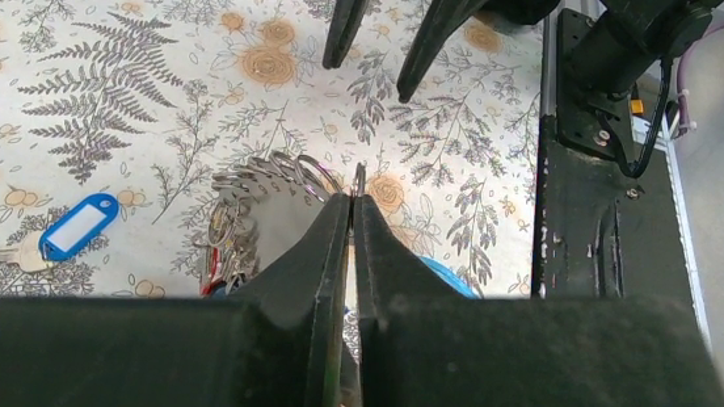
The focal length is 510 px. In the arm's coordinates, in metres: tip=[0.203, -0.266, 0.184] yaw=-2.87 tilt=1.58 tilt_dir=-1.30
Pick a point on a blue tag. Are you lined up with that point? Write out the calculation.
Blue tag: at (79, 226)
Going straight down, the gripper lands at: (278, 371)
Error right in the picture ≈ -0.123 m
Error up in the picture ≈ 0.070 m
Picture right, in the arm's axes = (cos(yaw), sin(yaw)) = (cos(-2.87), sin(-2.87)) = (-0.963, -0.268)
Picture up, in the arm's axes = (-sin(yaw), cos(yaw)) = (0.268, -0.963)
Move = error right × picture right + error up × picture up = -0.123 × (-0.963, -0.268) + 0.070 × (0.268, -0.963) = (0.137, -0.034) m
Target = tip + move = (0.203, -0.266) + (0.137, -0.034) = (0.340, -0.300) m
Distance to move = √(0.137² + (-0.034)²) = 0.141 m
Lined up (within 0.02 m)? 0.141 ≥ 0.02, so no
